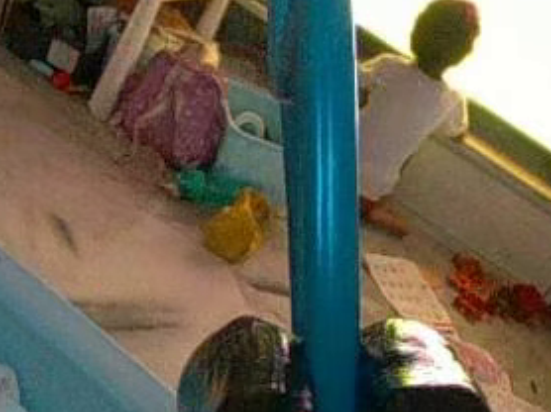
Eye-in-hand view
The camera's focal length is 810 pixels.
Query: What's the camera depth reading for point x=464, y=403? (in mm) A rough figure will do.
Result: 74
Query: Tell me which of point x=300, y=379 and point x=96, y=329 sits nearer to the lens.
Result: point x=300, y=379
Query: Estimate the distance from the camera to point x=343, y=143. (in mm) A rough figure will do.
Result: 83
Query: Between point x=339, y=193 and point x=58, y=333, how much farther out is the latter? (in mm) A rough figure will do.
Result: 276
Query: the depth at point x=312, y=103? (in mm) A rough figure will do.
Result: 84
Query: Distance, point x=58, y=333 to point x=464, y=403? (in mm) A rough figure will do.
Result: 309
